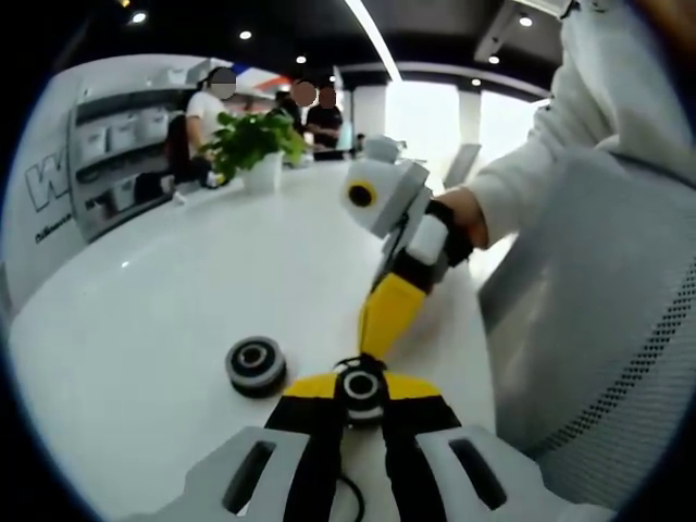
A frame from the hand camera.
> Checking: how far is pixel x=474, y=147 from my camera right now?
80.2 centimetres, roughly.
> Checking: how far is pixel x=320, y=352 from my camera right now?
16.1 centimetres, roughly.
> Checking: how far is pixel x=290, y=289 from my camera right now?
23.1 centimetres, roughly.
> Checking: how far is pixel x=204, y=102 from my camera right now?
95.5 centimetres, roughly.
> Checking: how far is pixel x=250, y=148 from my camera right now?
59.3 centimetres, roughly.
